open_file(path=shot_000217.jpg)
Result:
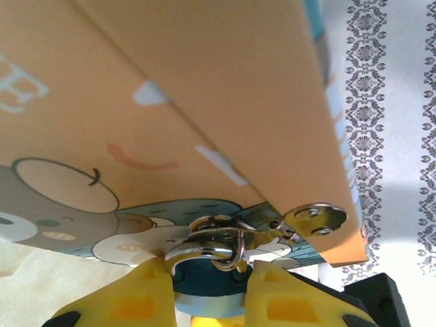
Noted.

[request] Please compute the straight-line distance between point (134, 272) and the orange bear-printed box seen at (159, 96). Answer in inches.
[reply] They're about 2.4 in apart.
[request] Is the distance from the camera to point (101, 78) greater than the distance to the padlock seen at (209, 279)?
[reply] no
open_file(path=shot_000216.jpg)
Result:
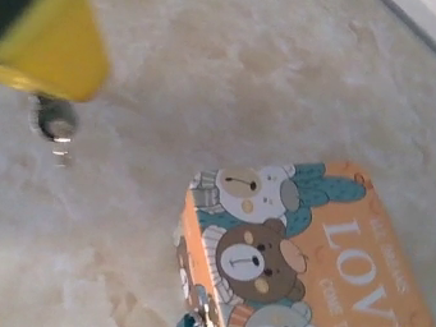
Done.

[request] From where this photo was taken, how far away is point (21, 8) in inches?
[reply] Roughly 5.0 in.
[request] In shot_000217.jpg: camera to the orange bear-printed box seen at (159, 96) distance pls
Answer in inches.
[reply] 1.4 in or so.
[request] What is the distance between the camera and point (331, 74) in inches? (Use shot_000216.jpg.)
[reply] Point (331, 74) sits about 20.1 in away.
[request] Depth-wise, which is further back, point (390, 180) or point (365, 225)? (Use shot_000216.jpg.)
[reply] The farther one is point (390, 180).
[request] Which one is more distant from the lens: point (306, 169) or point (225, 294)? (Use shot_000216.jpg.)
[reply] Point (306, 169) is deeper.
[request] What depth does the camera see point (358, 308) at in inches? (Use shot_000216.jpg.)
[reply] About 11.5 in from the camera.
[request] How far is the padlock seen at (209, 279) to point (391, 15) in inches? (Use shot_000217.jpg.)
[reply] I'd say 26.8 in.
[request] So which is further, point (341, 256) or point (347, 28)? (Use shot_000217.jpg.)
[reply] Point (347, 28) sits farther back.
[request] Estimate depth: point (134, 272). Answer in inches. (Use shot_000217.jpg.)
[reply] Roughly 3.2 in from the viewpoint.
